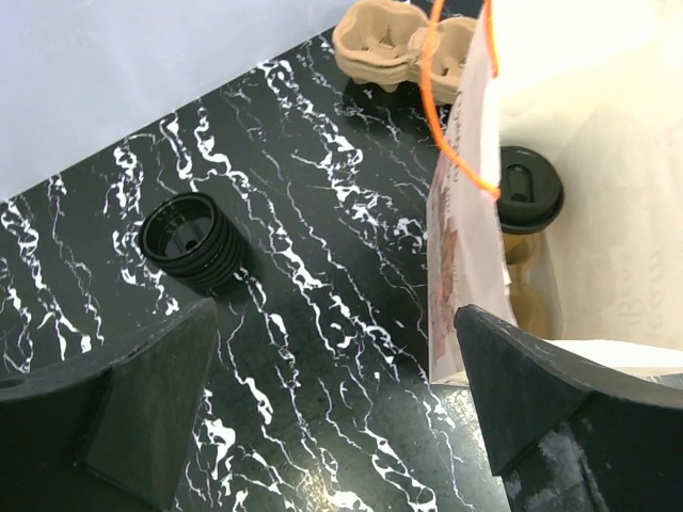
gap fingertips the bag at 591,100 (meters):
0.288
